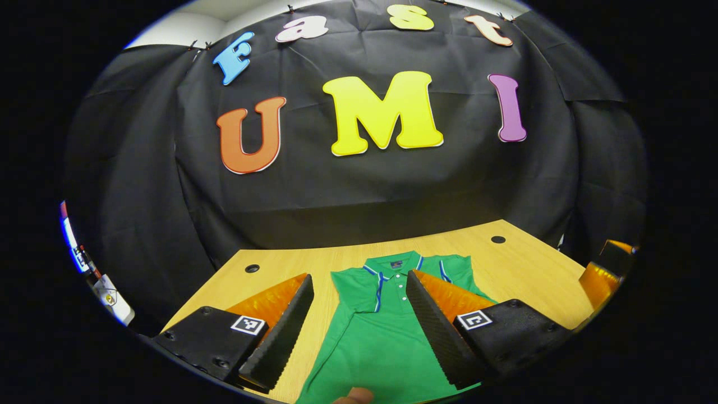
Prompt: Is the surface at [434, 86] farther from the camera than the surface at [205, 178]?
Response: No.

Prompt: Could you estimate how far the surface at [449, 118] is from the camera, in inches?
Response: 19.4in or so.

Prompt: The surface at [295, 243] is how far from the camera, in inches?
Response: I'd say 25.1in.

